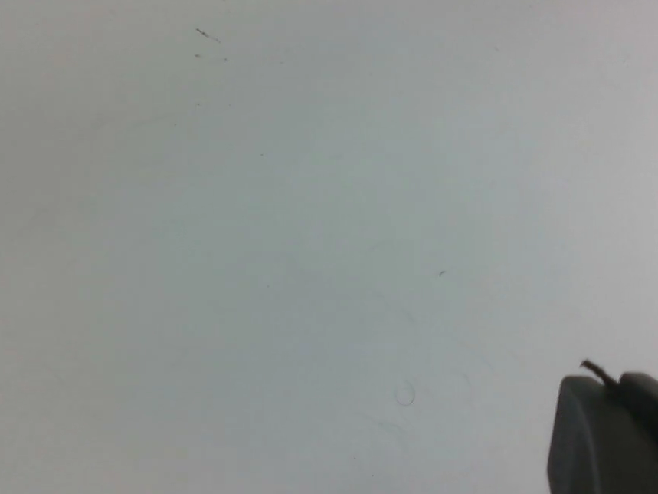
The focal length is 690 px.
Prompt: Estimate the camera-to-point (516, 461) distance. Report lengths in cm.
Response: 34.9 cm

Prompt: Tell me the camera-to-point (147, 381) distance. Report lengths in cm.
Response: 34.2 cm

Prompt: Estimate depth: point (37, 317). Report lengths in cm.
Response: 34.4 cm

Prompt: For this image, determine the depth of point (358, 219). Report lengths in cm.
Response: 36.3 cm

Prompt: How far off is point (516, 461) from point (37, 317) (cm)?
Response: 24.9 cm

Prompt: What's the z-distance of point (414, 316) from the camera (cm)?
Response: 35.7 cm

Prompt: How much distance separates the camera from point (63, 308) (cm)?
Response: 34.5 cm

